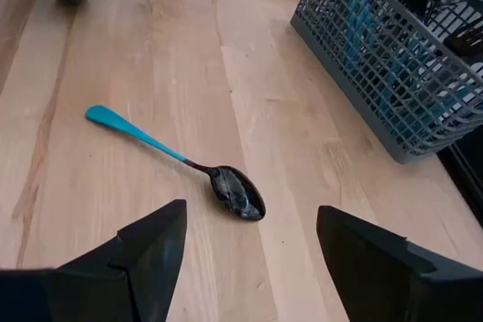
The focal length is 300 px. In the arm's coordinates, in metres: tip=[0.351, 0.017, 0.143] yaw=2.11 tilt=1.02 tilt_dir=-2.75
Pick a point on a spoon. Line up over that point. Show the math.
Spoon: pixel (235, 189)
Spot straight below the gripper: (197, 299)
Error right in the image: about 0.028 m
Error up in the image: about 0.093 m
Image right, in the arm's axes = (cos(yaw), sin(yaw)) = (cos(2.11), sin(2.11)) = (-0.513, 0.858)
Image up, in the arm's axes = (-sin(yaw), cos(yaw)) = (-0.858, -0.513)
Move = error right * image right + error up * image up = 0.028 * (-0.513, 0.858) + 0.093 * (-0.858, -0.513) = (-0.094, -0.024) m
Goal = tip + move = (0.351, 0.017) + (-0.094, -0.024) = (0.257, -0.007) m
Length of the move = sqrt((-0.094)^2 + (-0.024)^2) = 0.097 m
Lined up before moving (within 0.02 m)? 0.097 >= 0.02, so no
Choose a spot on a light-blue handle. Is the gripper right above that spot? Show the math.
Light-blue handle: pixel (100, 115)
Spot straight below the gripper: (197, 299)
Error right in the image: about -0.107 m
Error up in the image: about 0.156 m
Image right, in the arm's axes = (cos(yaw), sin(yaw)) = (cos(2.11), sin(2.11)) = (-0.513, 0.858)
Image up, in the arm's axes = (-sin(yaw), cos(yaw)) = (-0.858, -0.513)
Move = error right * image right + error up * image up = -0.107 * (-0.513, 0.858) + 0.156 * (-0.858, -0.513) = (-0.079, -0.172) m
Goal = tip + move = (0.351, 0.017) + (-0.079, -0.172) = (0.272, -0.155) m
Length of the move = sqrt((-0.079)^2 + (-0.172)^2) = 0.189 m
Lined up (within 0.02 m)? 0.189 >= 0.02, so no
